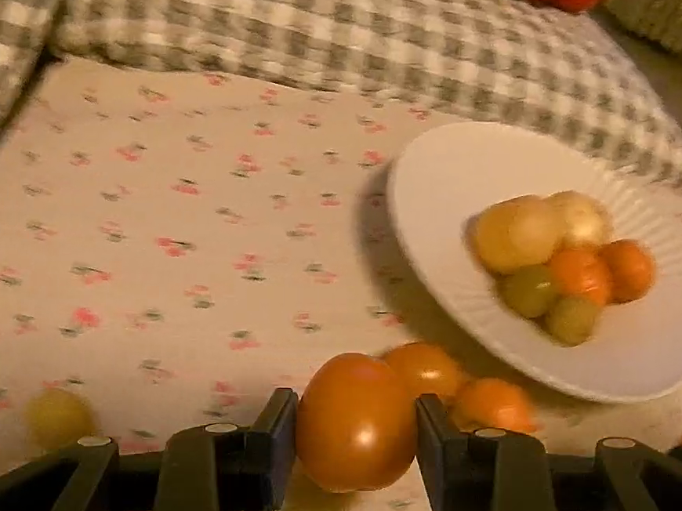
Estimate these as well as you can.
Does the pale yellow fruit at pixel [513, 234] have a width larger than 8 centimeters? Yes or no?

No.

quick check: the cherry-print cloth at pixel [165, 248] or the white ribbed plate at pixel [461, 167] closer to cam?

The cherry-print cloth.

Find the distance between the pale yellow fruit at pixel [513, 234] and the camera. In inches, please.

About 11.9 inches.

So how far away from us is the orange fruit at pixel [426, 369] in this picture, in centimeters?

About 25.3 centimeters.

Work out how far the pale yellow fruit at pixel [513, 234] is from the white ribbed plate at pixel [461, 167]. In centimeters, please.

About 6.9 centimeters.

